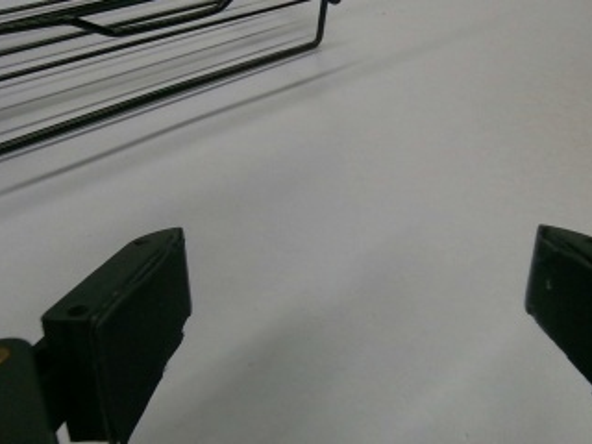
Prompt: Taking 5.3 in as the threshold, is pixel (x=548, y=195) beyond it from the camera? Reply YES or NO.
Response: YES.

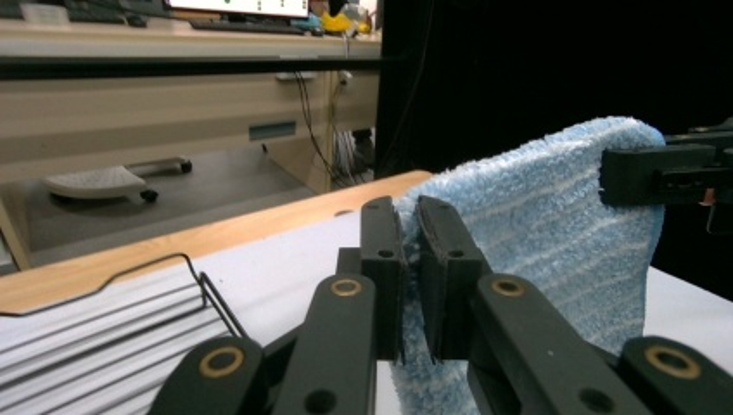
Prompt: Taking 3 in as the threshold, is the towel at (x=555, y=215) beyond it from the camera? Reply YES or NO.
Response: YES.

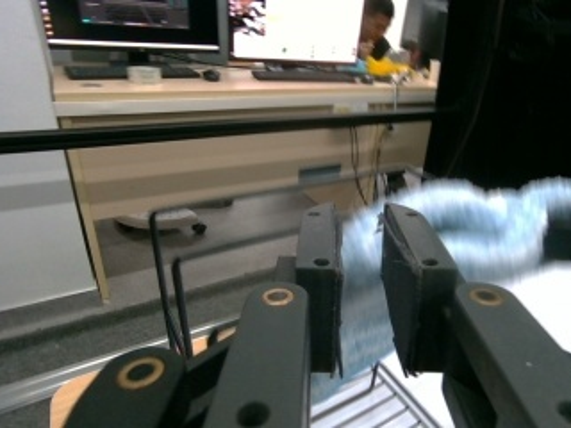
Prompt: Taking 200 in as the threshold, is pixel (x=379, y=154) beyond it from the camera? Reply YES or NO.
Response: NO.

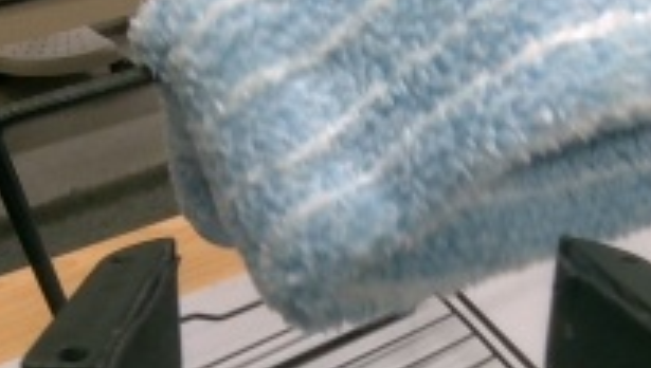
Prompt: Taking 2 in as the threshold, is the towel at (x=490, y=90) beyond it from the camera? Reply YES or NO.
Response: YES.

